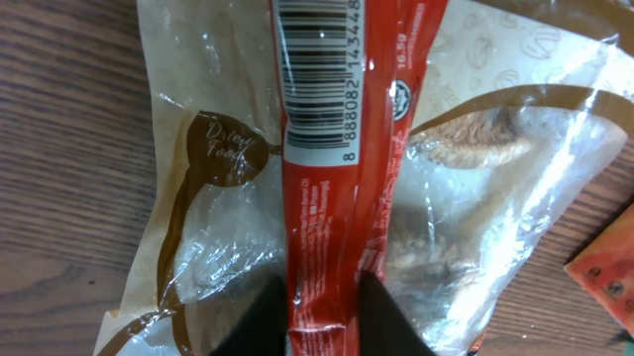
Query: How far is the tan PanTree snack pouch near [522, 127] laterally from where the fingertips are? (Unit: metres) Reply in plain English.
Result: The lateral move that lines the hand up with the tan PanTree snack pouch near [522, 127] is 0.063 m to the right.
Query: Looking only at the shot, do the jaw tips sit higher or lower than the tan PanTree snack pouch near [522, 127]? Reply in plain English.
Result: The jaw tips are lower in the shot.
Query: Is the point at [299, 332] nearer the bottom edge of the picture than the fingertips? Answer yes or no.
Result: Yes.
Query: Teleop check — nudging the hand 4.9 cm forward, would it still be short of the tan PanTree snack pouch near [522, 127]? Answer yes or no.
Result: no
